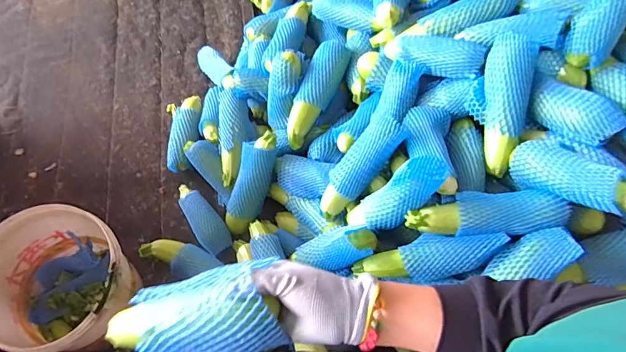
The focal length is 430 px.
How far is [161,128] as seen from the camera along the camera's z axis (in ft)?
3.643

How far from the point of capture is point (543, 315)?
1.170ft

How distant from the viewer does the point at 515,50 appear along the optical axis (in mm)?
761

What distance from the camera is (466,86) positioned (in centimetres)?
82.7

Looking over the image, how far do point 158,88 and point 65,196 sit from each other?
0.382m

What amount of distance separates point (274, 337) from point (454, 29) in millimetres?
726

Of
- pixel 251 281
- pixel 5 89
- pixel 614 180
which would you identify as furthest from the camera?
pixel 5 89

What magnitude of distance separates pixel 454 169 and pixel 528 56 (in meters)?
0.217

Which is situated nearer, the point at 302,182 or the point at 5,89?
the point at 302,182

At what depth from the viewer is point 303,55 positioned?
99.5cm

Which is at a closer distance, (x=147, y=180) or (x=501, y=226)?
(x=501, y=226)

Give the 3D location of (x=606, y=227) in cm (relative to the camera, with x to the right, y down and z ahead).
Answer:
(47.8, 8.8, 74.7)

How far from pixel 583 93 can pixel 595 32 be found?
0.361ft

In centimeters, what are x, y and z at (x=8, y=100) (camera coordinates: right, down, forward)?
(-84.6, -21.0, 112.9)

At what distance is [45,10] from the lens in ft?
4.224

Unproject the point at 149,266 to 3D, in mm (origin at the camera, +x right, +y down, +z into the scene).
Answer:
(-374, 206, 930)

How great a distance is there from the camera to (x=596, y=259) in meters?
0.749

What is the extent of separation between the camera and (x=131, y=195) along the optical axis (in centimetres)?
102.4

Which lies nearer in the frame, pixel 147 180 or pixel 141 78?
pixel 147 180

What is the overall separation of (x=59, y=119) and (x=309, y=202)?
74.2 cm

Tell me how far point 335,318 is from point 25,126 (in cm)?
109.0

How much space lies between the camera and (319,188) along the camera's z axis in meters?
0.890

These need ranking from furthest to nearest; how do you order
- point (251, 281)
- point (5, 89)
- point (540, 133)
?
point (5, 89) > point (540, 133) > point (251, 281)
